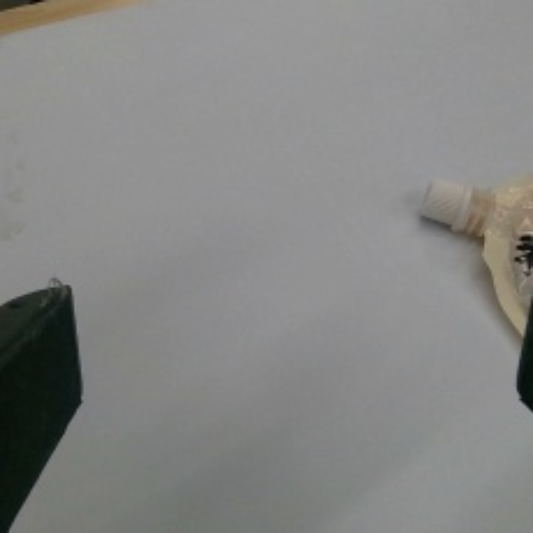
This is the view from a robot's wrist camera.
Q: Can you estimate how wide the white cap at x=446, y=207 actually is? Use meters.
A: 0.019m.
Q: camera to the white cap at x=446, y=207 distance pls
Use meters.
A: 0.214m.
